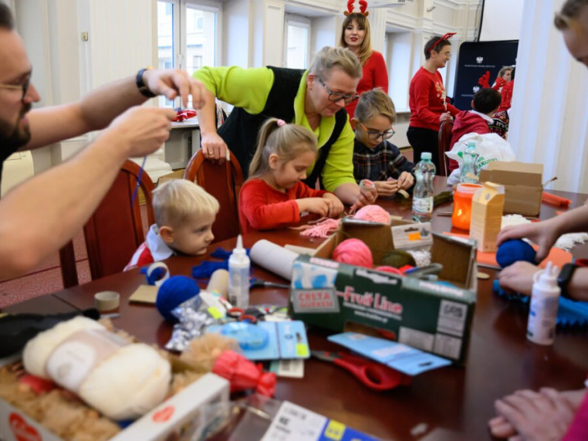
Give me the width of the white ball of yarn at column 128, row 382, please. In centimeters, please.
9.1 centimeters.

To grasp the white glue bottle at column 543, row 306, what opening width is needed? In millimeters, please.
55 millimeters.

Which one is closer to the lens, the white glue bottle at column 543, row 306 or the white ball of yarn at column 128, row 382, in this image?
The white ball of yarn.

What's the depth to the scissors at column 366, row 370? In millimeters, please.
897 millimeters.

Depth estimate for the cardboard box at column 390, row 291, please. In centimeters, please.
91.1 centimeters.

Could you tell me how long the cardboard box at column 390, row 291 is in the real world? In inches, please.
12.6 inches.

